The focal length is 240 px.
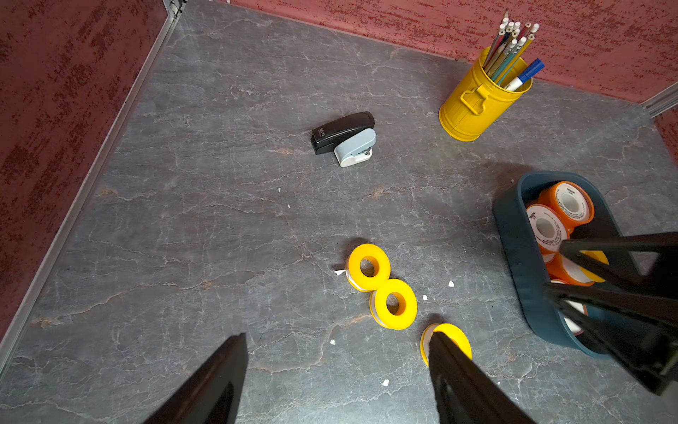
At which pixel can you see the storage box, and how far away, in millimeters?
(513, 235), 363 millimeters

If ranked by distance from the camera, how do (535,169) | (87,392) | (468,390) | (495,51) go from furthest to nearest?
(535,169) > (495,51) > (87,392) > (468,390)

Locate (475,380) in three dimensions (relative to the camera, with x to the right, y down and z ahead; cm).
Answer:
(4.0, 4.6, 6.8)

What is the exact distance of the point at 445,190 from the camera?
0.41 meters

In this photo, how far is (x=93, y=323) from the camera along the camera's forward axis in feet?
0.87

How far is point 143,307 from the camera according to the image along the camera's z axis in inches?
10.99

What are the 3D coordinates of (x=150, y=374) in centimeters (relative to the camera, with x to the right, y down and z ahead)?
(-20.3, 16.7, 25.9)

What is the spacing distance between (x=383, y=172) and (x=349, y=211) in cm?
9.3

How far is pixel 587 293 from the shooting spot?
0.19 meters

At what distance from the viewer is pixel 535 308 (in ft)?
1.08

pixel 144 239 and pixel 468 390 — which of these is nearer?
pixel 468 390

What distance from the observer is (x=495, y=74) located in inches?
13.75

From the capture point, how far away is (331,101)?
0.44m

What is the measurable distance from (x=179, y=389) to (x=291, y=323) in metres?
0.25

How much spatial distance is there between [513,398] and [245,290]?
14.87 inches

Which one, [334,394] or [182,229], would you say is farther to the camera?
[182,229]

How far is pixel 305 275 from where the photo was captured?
32.3cm

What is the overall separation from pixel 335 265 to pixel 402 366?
0.480 feet
